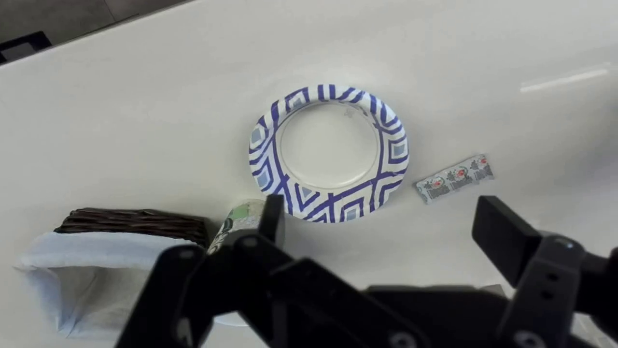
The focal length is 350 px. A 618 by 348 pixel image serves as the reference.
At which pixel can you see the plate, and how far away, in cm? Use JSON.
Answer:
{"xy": [329, 144], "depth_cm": 35.7}

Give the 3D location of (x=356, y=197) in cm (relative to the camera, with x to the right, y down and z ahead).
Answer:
(4.6, 2.4, 36.8)

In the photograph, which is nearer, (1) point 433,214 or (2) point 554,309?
(2) point 554,309

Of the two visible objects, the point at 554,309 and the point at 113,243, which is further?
the point at 113,243

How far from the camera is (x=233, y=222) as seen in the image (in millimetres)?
367

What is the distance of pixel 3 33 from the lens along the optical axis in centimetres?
115.9

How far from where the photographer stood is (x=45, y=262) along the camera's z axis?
1.119 feet

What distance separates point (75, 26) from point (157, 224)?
106.8 cm

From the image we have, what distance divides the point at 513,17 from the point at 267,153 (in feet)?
0.789

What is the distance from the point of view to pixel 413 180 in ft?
1.247

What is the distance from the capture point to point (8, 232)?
452 millimetres

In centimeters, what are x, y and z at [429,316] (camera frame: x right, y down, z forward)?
(2.9, 3.5, 8.7)

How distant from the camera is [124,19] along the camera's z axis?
3.413ft

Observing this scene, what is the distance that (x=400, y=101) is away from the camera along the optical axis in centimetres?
33.3

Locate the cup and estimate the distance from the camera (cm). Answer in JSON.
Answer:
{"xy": [244, 212], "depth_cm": 37.9}

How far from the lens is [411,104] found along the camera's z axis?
1.096 feet

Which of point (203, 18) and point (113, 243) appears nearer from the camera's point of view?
point (203, 18)

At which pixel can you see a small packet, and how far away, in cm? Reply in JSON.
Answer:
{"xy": [455, 177], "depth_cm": 37.0}

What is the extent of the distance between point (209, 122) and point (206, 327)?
27.1 cm

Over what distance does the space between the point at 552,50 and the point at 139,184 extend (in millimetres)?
426
